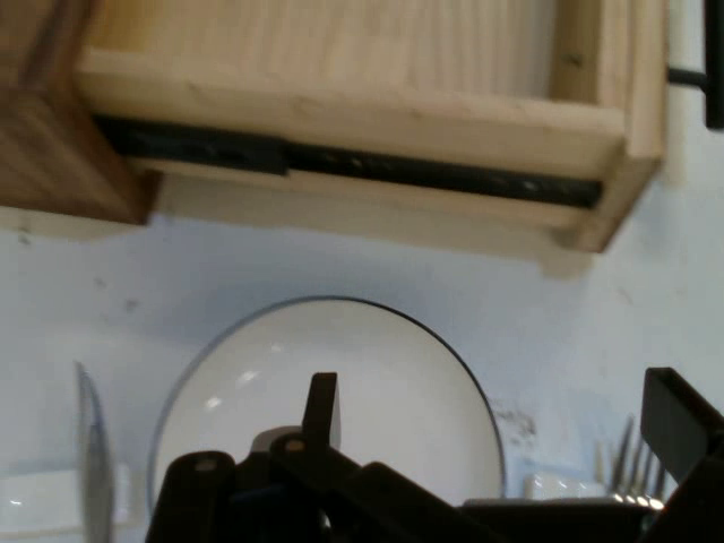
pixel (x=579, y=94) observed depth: 35.3 cm.
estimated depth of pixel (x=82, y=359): 41.8 cm.
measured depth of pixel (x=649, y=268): 41.6 cm.
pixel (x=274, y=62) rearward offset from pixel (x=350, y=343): 7.1 cm.
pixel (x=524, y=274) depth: 42.0 cm.
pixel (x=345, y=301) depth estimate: 39.1 cm.
